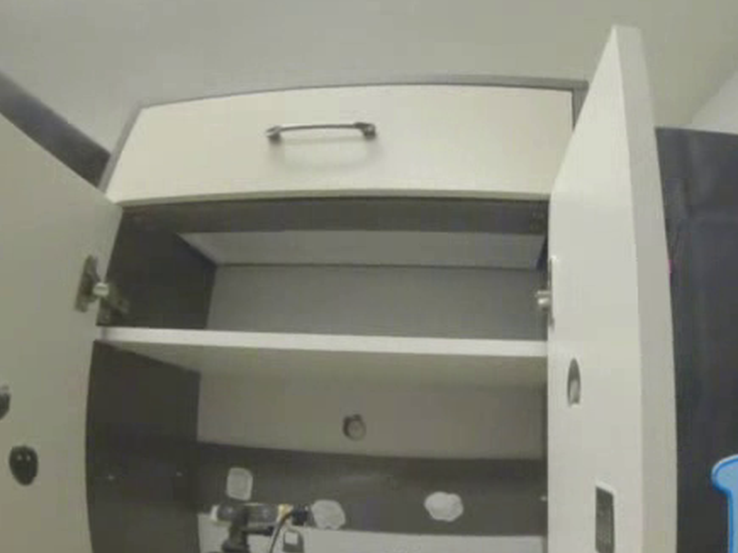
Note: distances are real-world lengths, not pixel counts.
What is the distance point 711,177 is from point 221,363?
88.2 centimetres

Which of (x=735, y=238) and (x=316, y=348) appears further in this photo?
(x=735, y=238)

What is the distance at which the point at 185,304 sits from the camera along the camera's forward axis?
2.517 feet

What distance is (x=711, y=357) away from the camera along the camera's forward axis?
707mm

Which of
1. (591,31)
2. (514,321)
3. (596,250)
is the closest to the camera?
(596,250)

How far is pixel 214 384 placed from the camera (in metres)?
0.801

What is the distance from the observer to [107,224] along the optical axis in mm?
577

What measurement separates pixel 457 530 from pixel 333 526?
173mm

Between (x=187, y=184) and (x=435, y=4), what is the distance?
6.177 feet

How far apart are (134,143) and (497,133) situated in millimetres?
437

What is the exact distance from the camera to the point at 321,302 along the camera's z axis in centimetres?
80.7

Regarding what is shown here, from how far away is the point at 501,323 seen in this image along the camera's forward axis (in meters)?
0.743

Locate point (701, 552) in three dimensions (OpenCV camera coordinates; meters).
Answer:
(0.464, 0.468, 0.600)

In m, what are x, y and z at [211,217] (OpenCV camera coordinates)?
(-0.186, -0.078, 0.618)

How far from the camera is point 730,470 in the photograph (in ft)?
2.080

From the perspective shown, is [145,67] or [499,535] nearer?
[499,535]

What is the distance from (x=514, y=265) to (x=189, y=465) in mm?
580

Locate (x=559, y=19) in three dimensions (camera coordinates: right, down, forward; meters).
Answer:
(0.685, -1.252, 1.985)

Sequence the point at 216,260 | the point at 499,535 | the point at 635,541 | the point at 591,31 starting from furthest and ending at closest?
1. the point at 591,31
2. the point at 216,260
3. the point at 499,535
4. the point at 635,541

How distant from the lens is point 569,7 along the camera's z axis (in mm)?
1917

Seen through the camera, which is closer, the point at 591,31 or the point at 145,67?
the point at 591,31

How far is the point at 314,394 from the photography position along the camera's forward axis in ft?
2.512

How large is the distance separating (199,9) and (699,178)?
2.163 meters
